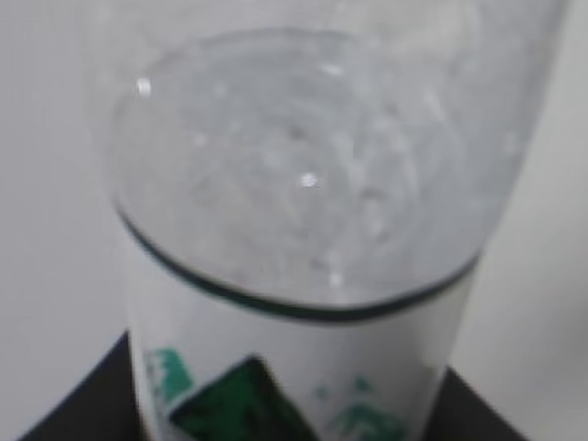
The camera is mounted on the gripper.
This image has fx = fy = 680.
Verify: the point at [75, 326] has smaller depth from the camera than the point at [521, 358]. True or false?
false

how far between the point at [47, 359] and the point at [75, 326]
0.8 inches

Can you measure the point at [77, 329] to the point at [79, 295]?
0.6 inches

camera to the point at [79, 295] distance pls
13.1 inches

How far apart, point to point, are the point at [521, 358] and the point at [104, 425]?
7.1 inches

